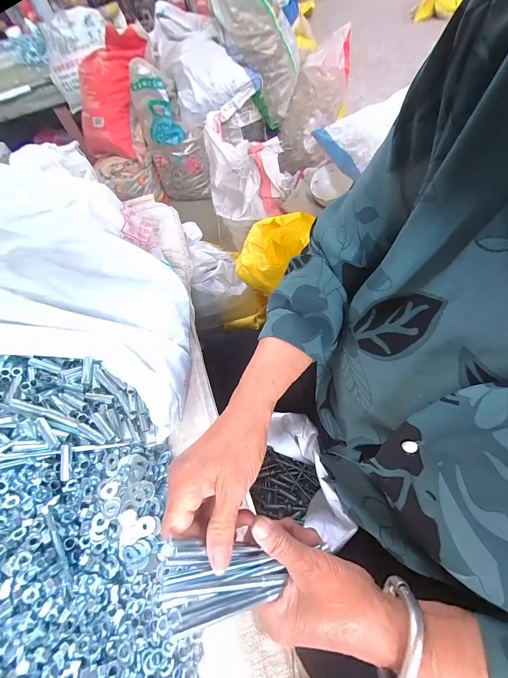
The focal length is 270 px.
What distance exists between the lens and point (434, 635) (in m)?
0.195

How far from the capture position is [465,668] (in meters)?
0.182

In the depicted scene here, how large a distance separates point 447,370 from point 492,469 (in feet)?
0.215

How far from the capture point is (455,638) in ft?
0.632

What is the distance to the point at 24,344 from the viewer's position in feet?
1.214

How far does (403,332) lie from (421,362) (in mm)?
28

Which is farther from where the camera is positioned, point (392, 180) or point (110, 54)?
point (110, 54)

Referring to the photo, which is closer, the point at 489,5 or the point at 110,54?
the point at 489,5

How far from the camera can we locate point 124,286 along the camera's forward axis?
1.400 feet

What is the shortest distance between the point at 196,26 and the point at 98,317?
1461 millimetres

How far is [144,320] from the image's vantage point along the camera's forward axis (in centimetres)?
39.6

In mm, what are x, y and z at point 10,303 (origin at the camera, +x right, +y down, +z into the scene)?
(-366, -53, 409)

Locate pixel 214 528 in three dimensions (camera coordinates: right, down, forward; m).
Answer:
(-0.031, 0.147, 0.211)

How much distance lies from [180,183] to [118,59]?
48.8 centimetres

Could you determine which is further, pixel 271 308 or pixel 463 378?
pixel 271 308

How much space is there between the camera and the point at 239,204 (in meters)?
0.837

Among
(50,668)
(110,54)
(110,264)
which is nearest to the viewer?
(50,668)

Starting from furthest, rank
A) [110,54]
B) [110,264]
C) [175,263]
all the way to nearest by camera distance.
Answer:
1. [110,54]
2. [175,263]
3. [110,264]

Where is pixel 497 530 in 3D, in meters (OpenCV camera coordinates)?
(0.160, 0.125, 0.179)

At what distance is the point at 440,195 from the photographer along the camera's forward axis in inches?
6.86

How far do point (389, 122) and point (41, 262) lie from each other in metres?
0.796

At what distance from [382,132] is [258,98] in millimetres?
975

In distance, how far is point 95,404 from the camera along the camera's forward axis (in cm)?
38.3
